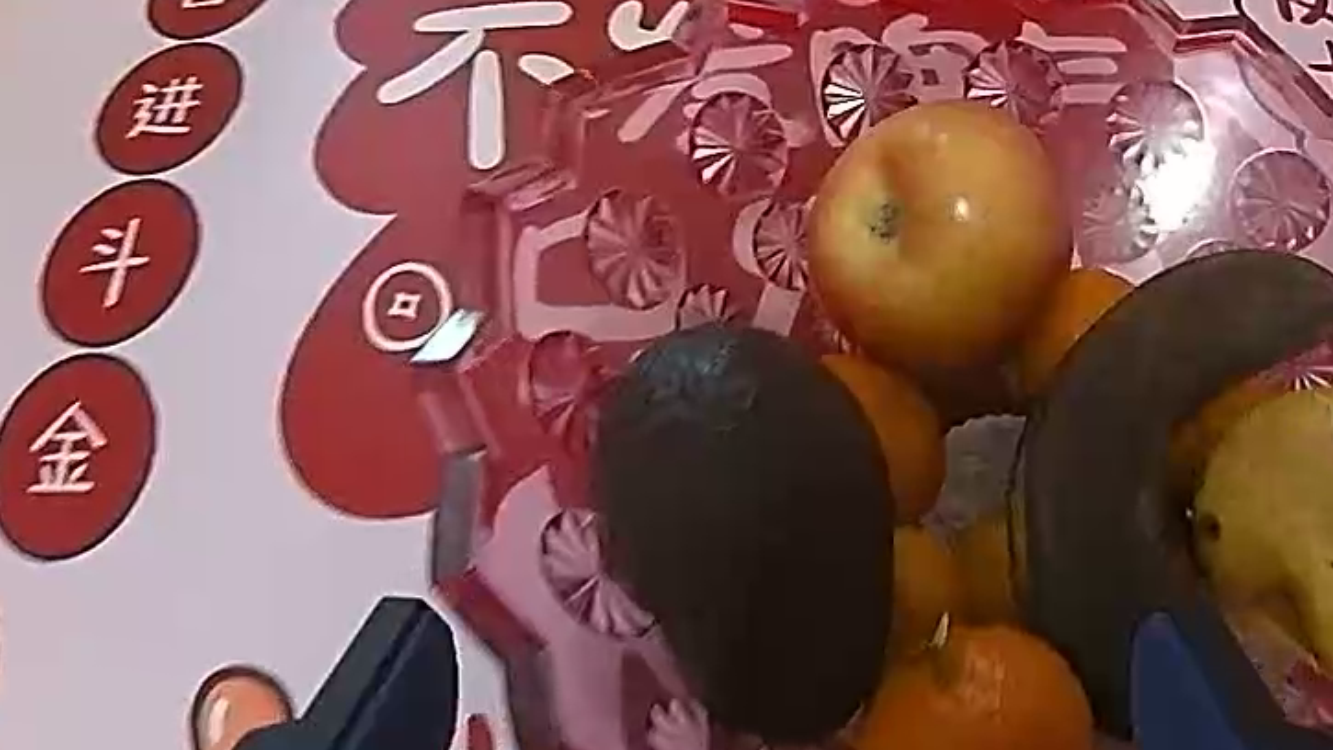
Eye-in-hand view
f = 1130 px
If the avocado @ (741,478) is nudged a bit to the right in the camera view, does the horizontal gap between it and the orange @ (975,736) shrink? Yes
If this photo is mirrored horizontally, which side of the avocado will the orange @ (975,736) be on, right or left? Left
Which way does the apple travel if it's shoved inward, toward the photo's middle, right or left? Left
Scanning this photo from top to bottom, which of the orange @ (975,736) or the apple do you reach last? The orange
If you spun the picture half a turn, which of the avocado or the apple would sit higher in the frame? The avocado
